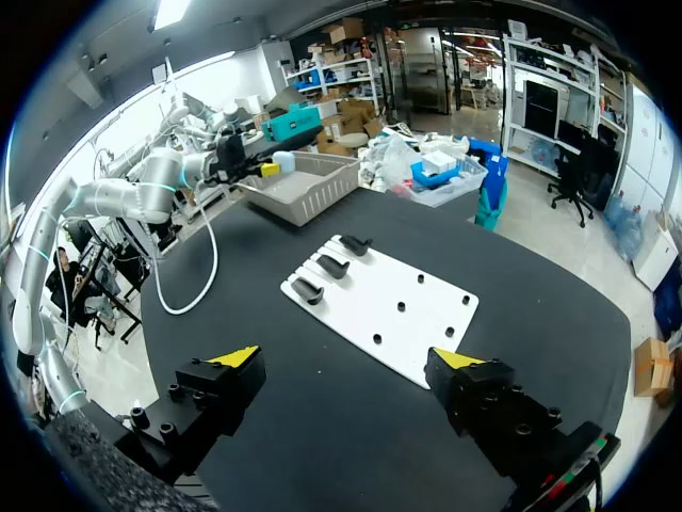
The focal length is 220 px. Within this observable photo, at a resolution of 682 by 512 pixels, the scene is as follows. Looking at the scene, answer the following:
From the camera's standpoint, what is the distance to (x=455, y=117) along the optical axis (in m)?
3.664

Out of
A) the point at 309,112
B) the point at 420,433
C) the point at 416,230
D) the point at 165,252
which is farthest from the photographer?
the point at 165,252

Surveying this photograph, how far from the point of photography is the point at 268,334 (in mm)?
342

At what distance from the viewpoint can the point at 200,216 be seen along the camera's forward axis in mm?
2546

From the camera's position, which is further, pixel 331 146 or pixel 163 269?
pixel 331 146

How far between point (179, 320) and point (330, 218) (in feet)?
1.408

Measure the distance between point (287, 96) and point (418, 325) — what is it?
414.2 cm

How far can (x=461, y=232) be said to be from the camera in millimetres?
413

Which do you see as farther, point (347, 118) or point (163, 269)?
point (347, 118)

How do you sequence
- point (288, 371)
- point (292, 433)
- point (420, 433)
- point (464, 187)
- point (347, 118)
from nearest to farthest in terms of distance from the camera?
1. point (420, 433)
2. point (292, 433)
3. point (288, 371)
4. point (464, 187)
5. point (347, 118)

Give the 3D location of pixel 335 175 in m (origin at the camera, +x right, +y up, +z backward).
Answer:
(-0.025, 0.218, -0.500)

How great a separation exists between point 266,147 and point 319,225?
1.039 metres

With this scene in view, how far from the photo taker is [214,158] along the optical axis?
42.1 cm

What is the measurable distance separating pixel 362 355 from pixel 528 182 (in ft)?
9.110

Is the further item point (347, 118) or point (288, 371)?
point (347, 118)

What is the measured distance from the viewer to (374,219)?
1.597 feet

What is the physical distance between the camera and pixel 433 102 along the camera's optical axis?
3.902 m

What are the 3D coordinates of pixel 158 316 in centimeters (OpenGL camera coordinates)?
(-47.5, -12.3, -41.3)

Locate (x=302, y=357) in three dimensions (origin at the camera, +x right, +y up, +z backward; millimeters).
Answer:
(-64, -131, -305)

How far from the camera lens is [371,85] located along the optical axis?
8.733 ft

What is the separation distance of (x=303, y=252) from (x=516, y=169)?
9.821 feet

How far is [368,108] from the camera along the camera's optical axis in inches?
100.28

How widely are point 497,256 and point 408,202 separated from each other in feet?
0.811
